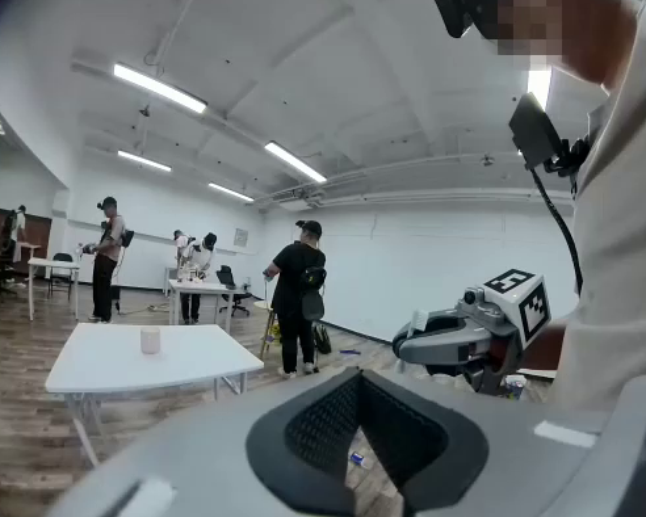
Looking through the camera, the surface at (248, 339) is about 2.82 m away.
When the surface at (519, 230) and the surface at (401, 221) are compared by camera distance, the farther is the surface at (401, 221).
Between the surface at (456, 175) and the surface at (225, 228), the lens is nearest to the surface at (456, 175).
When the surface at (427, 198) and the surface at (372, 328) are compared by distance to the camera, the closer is the surface at (427, 198).
